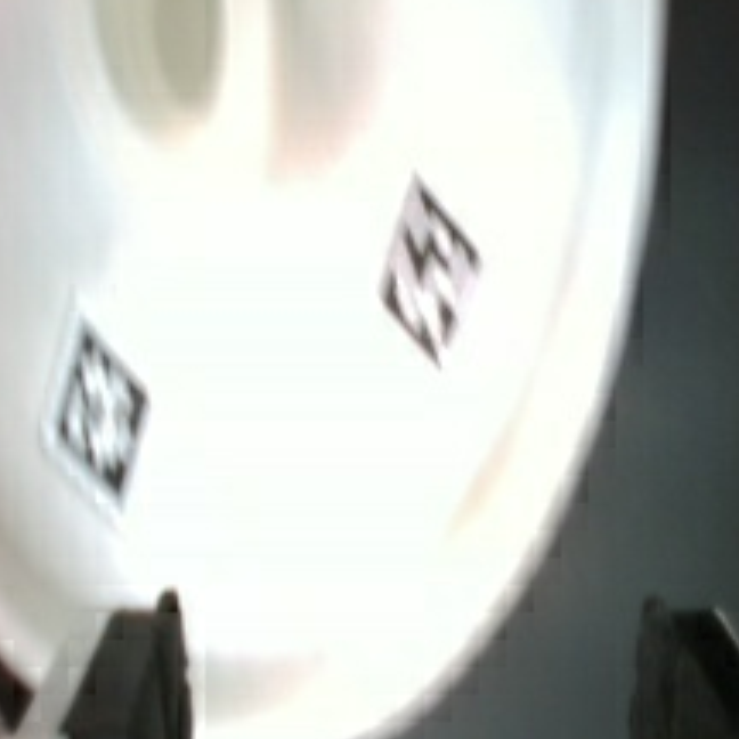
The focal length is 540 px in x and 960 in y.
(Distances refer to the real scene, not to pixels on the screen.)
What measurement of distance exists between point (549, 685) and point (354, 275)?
84 mm

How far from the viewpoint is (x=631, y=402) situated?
5.49 inches

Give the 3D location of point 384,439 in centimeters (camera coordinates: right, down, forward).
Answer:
(0.4, 1.0, 13.9)

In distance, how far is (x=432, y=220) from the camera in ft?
0.43

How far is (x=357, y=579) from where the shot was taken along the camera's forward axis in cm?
14.5

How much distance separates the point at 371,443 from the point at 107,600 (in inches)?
2.97

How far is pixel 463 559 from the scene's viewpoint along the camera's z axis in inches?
5.65

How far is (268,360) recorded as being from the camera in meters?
0.14

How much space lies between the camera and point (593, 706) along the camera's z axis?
0.15 metres

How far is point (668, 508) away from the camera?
0.14 meters

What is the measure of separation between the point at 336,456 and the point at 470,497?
0.116 ft

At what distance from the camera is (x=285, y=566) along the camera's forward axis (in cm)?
14.5

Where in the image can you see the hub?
(176, 53)

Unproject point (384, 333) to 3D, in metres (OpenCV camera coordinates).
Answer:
(0.004, -0.005, 0.135)

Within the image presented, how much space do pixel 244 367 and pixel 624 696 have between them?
0.379 ft
